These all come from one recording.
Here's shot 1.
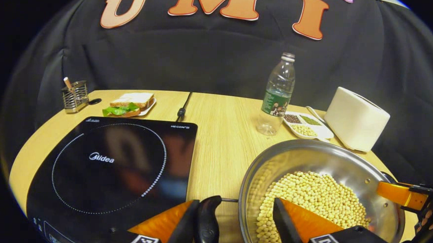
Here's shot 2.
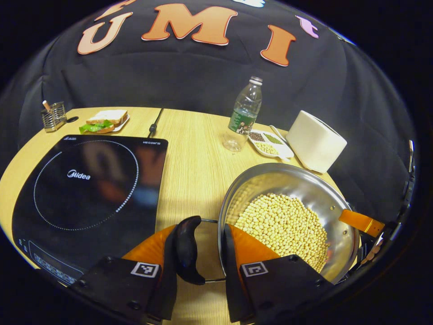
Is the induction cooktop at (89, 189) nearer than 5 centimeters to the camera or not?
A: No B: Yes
A
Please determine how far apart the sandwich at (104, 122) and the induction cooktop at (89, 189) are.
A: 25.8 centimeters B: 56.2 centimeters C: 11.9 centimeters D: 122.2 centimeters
A
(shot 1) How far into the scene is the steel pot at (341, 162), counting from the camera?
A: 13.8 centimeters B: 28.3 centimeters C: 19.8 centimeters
C
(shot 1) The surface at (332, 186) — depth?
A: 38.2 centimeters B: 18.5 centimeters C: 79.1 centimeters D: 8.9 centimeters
B
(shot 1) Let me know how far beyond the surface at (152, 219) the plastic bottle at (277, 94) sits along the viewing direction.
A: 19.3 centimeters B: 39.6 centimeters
A
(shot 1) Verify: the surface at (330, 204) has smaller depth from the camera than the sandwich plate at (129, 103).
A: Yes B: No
A
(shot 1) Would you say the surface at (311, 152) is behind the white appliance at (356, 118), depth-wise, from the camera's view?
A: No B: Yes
A
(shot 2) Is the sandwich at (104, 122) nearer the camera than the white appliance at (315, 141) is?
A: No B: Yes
B
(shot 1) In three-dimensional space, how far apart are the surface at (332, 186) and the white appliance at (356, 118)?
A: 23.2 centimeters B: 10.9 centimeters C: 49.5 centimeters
A
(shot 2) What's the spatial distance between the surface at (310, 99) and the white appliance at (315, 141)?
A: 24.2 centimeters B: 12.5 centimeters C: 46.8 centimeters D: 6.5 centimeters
C
